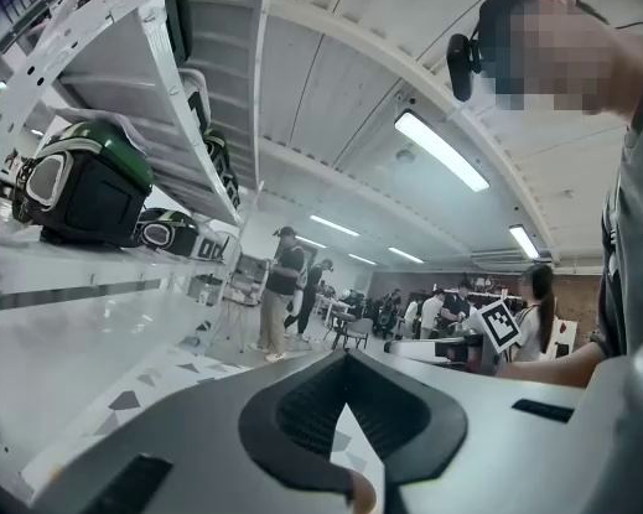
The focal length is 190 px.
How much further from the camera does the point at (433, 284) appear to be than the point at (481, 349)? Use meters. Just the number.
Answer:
4.18
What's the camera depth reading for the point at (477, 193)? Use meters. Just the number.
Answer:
2.07
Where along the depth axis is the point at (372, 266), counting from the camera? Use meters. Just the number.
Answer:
5.00
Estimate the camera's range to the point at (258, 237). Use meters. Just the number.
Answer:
5.35
